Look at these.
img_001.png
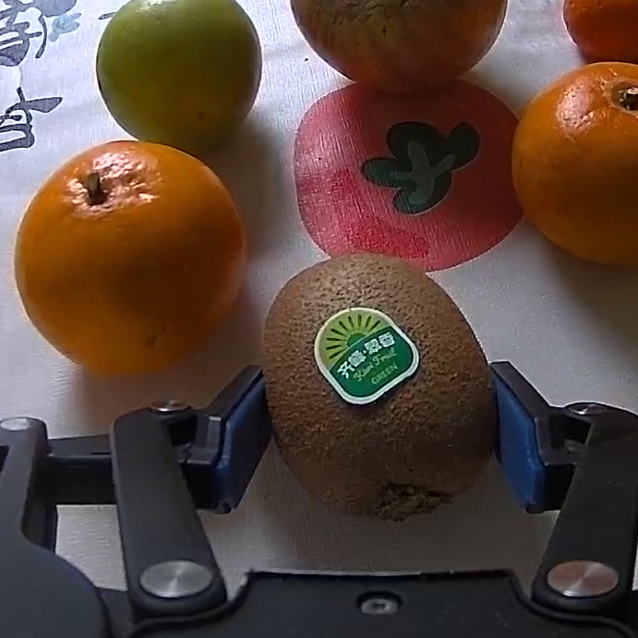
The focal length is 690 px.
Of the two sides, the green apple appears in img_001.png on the left.
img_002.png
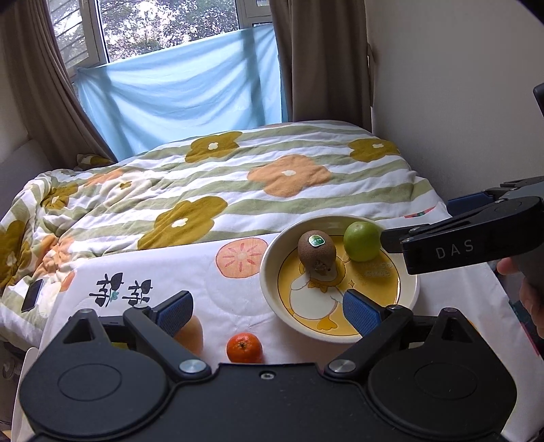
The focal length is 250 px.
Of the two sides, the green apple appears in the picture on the right.
